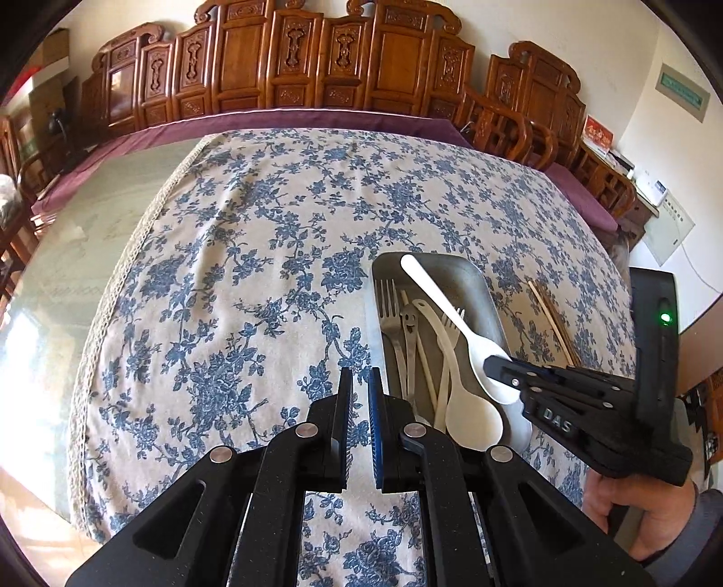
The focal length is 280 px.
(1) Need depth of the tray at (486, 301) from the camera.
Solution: 26.5 cm.
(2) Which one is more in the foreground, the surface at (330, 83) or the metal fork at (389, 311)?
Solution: The metal fork at (389, 311).
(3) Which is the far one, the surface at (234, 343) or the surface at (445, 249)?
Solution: The surface at (445, 249).
